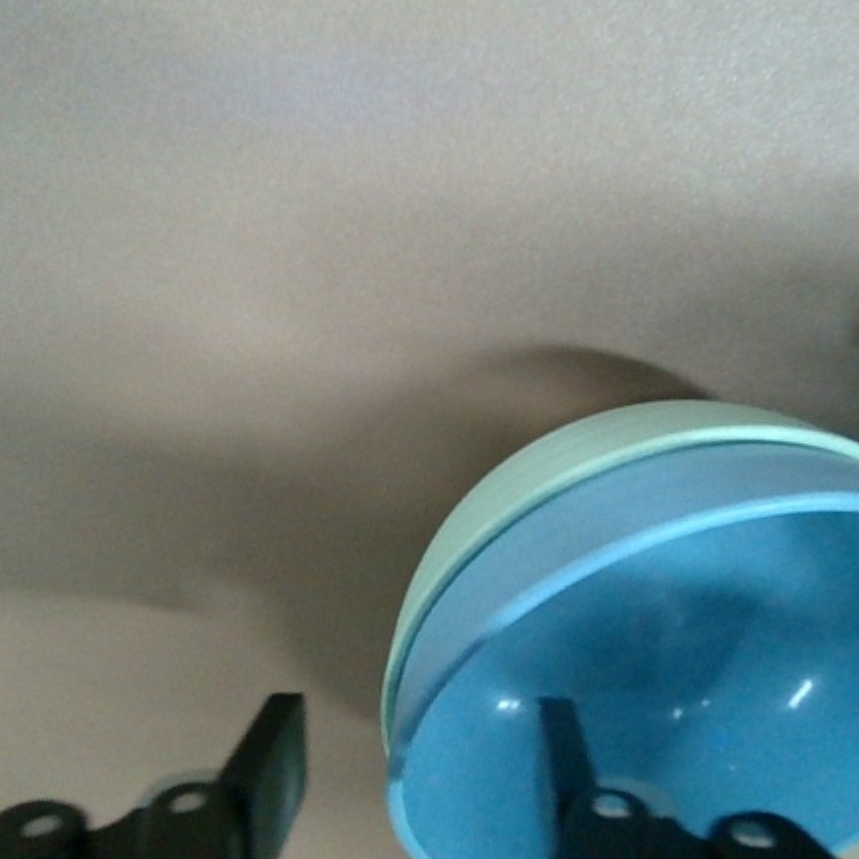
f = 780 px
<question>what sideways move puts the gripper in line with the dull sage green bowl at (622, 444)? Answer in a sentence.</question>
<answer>I need to move sideways to line up with the dull sage green bowl at (622, 444), and the move is 4.0 centimetres to the right.</answer>
